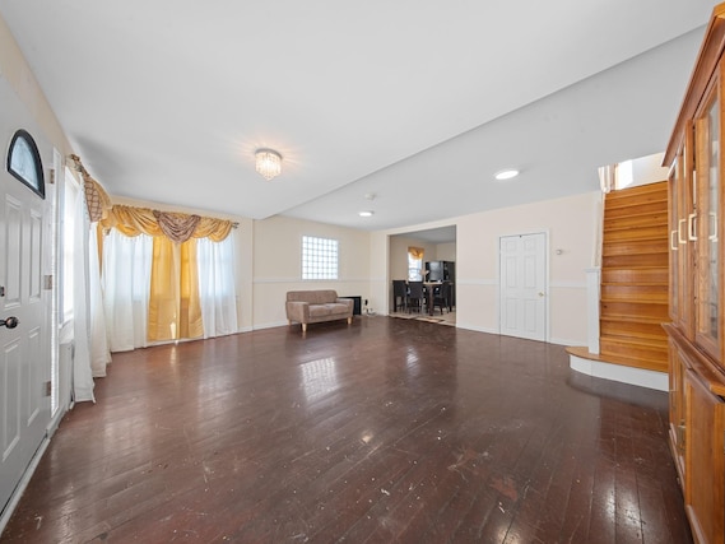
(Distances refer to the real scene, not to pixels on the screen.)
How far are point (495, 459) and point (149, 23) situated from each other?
2903 mm

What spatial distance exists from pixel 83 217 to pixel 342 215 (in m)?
3.97

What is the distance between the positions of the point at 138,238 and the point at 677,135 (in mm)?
5637

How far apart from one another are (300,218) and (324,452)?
5.09 m

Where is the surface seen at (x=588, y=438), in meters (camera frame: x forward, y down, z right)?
(1.81, 1.12, 1.50)

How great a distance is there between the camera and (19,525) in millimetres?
1111

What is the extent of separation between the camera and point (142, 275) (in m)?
3.95

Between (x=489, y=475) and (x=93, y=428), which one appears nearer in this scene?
(x=489, y=475)

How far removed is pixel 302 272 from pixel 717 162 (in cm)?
591

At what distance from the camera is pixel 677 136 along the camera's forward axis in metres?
1.42

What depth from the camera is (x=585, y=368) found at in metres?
2.96

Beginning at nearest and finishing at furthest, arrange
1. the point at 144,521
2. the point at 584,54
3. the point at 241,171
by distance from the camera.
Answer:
the point at 144,521 < the point at 584,54 < the point at 241,171

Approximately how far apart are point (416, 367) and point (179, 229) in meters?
4.11

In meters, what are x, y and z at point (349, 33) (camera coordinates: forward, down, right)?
(1.28, -1.15, -0.07)

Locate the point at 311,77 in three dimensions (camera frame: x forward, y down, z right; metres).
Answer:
(1.56, -1.15, -0.31)

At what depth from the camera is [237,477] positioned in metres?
1.41

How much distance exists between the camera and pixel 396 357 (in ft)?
11.5

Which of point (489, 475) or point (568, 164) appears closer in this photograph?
point (489, 475)

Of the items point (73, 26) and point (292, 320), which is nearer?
point (73, 26)

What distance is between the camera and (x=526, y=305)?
15.4 feet

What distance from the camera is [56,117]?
1.92 meters

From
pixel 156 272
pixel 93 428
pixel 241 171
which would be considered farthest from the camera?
pixel 156 272

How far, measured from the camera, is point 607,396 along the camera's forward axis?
2.42 metres
